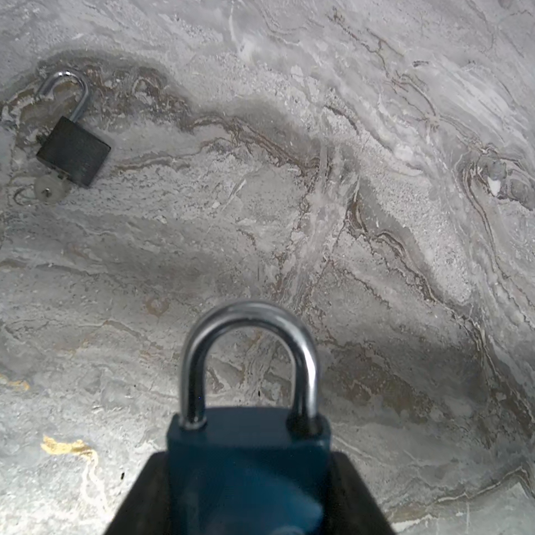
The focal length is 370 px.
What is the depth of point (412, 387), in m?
0.33
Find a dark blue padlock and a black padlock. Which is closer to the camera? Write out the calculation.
Dark blue padlock: pixel (247, 456), depth ≈ 7.8 cm
Black padlock: pixel (73, 152), depth ≈ 22.1 cm
Compare the depths: 7.8 < 22.1
Answer: dark blue padlock
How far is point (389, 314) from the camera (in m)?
0.33
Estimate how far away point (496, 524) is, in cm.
35.8
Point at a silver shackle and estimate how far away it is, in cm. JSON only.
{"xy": [240, 314], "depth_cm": 8.2}
